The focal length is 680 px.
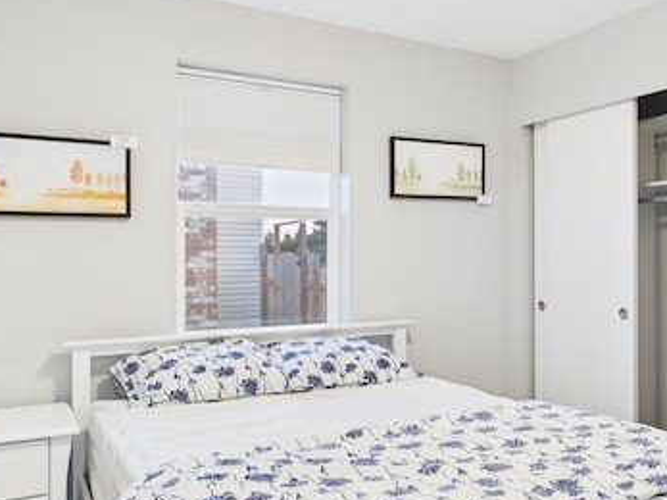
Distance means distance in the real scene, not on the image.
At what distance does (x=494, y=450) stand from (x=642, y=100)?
2.22 m

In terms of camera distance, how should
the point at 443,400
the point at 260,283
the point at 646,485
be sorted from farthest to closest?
the point at 260,283, the point at 443,400, the point at 646,485

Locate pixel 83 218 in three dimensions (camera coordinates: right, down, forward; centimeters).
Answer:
(-107, -14, 307)

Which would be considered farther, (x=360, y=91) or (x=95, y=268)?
(x=360, y=91)

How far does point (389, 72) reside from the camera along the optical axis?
376 cm

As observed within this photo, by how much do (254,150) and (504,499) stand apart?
2349 millimetres

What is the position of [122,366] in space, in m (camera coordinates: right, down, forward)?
(-0.87, 0.48, 2.96)

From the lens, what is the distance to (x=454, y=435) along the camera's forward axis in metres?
2.18

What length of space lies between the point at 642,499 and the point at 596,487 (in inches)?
4.3

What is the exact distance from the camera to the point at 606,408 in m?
3.49

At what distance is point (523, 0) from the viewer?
124 inches

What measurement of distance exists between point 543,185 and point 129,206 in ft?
7.55

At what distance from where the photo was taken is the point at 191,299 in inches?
134

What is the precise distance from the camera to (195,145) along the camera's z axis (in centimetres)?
339

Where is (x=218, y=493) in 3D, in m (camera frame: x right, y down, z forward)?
(-0.28, 0.59, 1.72)

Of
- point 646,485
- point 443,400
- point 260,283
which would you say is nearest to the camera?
point 646,485

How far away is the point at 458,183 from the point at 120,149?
73.5 inches

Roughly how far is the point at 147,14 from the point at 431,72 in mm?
1579

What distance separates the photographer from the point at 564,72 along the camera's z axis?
370cm

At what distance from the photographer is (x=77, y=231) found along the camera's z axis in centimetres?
307

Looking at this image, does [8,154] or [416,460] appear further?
[8,154]

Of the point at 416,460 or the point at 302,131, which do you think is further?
the point at 302,131

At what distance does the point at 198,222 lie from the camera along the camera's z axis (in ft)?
11.3
